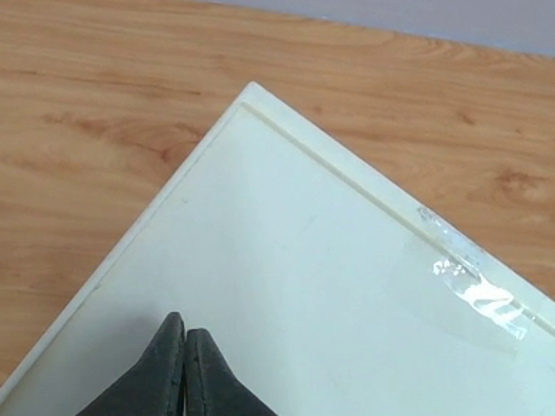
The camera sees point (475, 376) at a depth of 174 millimetres.
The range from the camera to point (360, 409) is 159 millimetres.
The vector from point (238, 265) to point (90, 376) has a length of 49 millimetres.
